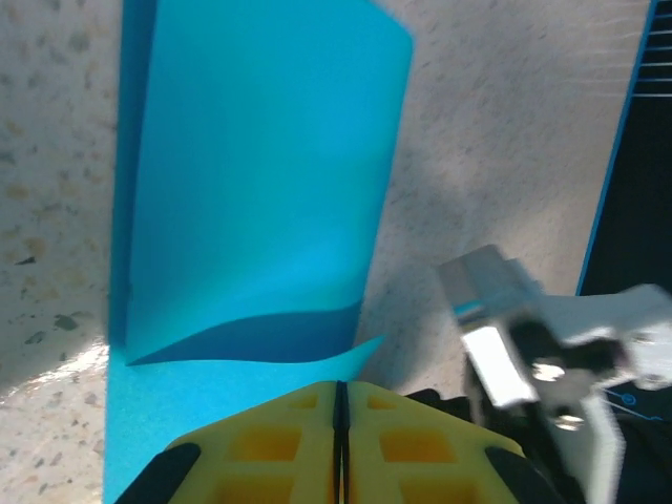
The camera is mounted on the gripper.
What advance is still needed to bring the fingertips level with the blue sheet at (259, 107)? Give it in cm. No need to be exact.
5

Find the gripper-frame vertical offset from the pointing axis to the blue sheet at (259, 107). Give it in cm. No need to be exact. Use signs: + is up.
6

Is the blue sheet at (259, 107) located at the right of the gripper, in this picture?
no

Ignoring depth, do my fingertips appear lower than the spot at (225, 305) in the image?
yes

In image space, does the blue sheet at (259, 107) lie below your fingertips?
no

